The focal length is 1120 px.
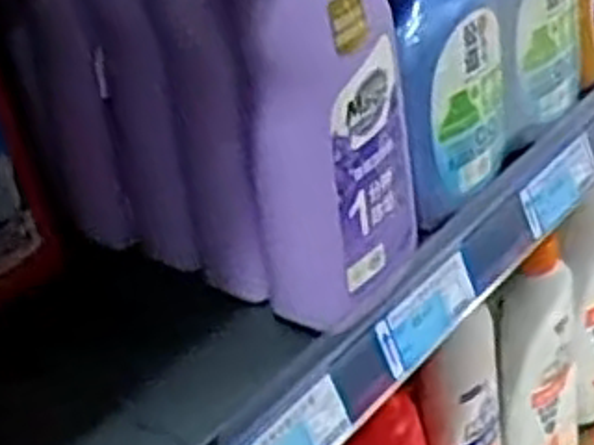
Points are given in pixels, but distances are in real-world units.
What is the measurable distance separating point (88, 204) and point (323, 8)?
21.3cm

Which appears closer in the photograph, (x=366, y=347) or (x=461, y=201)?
(x=366, y=347)

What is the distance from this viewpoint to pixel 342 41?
1.691 ft

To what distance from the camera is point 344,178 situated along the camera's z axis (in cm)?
54.3

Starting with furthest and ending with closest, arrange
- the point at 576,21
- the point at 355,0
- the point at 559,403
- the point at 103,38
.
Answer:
1. the point at 559,403
2. the point at 576,21
3. the point at 103,38
4. the point at 355,0

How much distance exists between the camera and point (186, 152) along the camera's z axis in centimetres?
61.9

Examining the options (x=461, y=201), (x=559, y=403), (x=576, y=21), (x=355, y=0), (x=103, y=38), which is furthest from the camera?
(x=559, y=403)

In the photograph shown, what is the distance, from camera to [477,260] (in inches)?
26.22

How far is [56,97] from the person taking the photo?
1.996 ft

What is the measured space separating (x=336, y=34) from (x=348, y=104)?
0.04 meters

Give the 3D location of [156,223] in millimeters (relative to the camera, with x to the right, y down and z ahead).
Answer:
(-81, 1, 662)

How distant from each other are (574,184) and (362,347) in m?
0.23

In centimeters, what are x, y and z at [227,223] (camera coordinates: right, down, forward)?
(-3.8, 0.1, 62.4)

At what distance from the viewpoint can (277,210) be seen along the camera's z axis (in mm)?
554

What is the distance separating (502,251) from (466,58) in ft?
0.42

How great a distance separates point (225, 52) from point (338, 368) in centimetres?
17.2

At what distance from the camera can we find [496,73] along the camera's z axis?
25.69 inches

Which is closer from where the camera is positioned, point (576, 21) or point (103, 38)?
point (103, 38)

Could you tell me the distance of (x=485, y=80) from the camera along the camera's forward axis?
0.65 metres

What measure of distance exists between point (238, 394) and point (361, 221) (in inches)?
4.18

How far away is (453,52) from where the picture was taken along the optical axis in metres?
0.61

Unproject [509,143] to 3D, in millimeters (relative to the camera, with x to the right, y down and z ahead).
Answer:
(133, -49, 688)
